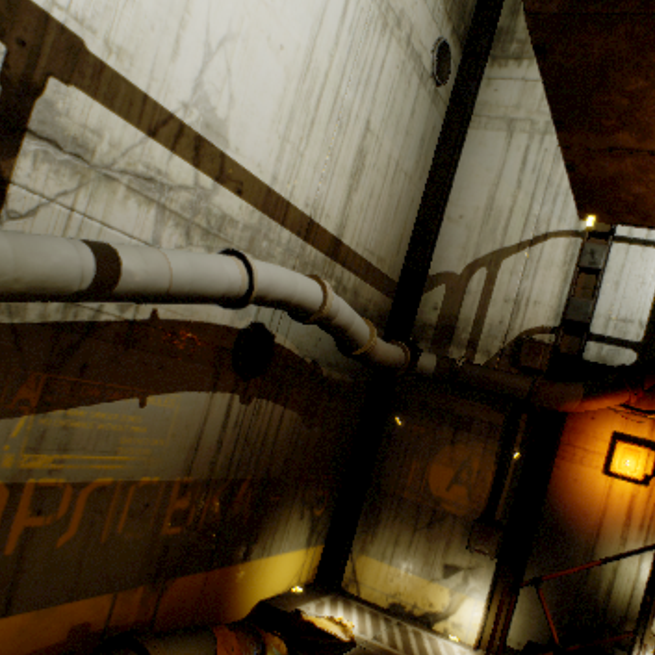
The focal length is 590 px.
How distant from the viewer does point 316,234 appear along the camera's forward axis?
9.51m

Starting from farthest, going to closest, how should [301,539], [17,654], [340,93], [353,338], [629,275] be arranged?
[301,539] → [629,275] → [340,93] → [353,338] → [17,654]

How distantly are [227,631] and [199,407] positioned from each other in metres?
2.98

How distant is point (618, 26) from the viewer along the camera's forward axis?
4306 mm

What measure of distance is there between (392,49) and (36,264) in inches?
303

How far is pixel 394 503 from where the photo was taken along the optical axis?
11.3m

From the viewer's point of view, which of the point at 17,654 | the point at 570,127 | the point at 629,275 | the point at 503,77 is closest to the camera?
the point at 570,127

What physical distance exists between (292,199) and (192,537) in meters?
4.94

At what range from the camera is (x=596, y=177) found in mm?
6578

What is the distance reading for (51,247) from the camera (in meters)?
4.81

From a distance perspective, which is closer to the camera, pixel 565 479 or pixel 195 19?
pixel 195 19

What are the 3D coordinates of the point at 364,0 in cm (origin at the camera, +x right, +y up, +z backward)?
(65, 483, -943)

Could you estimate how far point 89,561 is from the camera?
7047mm

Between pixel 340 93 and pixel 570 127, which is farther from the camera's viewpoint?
pixel 340 93

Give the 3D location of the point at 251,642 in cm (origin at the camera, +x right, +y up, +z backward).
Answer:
(-103, -442, -816)

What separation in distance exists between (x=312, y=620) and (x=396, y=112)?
29.0ft

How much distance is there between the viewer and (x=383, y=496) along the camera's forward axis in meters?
11.5

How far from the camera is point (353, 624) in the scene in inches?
387

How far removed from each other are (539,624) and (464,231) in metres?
7.56

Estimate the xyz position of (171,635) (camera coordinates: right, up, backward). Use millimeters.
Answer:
(-1788, -3641, -7034)

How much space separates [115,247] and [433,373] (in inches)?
260

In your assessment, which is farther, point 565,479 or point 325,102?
point 565,479

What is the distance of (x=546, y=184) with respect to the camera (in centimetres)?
1126
